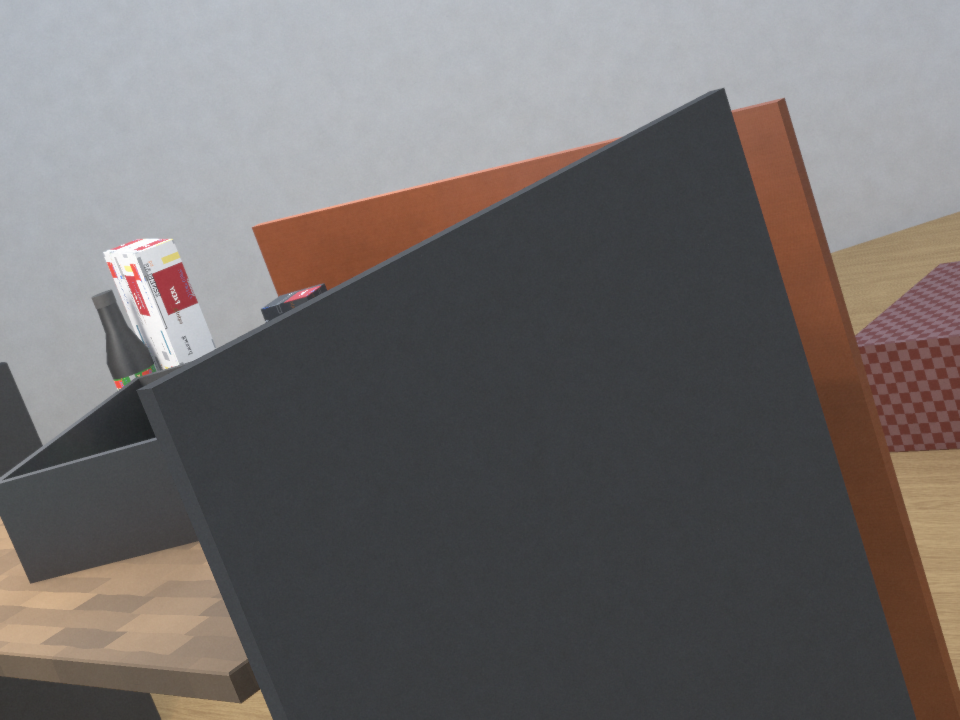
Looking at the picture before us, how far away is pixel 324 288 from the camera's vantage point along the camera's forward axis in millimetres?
2198

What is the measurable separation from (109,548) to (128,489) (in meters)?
0.08

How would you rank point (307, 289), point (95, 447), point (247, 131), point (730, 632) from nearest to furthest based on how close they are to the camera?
point (730, 632), point (95, 447), point (307, 289), point (247, 131)

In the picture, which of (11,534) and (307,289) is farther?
(307,289)

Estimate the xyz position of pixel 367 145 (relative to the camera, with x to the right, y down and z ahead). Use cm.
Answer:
(-38.6, -73.5, 522.5)

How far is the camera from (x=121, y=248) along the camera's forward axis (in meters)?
2.13

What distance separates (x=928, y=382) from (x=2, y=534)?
6.603ft

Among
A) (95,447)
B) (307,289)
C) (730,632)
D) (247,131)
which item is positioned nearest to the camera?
(730,632)

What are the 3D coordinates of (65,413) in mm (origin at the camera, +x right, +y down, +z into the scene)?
(-1501, 194, 5521)

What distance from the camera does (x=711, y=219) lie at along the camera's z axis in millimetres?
1673

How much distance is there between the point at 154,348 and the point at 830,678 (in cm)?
100.7

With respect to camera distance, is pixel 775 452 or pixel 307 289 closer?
pixel 775 452

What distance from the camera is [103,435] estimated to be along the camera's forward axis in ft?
6.23

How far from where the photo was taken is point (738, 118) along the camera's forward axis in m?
1.95

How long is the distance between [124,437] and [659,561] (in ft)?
2.47

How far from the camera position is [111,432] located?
6.292 feet

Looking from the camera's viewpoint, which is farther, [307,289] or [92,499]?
[307,289]

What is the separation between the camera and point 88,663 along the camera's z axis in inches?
54.92

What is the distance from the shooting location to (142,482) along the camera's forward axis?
64.19 inches

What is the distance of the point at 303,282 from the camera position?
2.61 meters

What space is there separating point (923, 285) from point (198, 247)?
270.7 cm

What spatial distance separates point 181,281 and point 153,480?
45.2 cm

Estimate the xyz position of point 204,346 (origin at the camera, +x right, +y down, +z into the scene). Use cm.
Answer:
(-36.7, -1.8, 203.1)
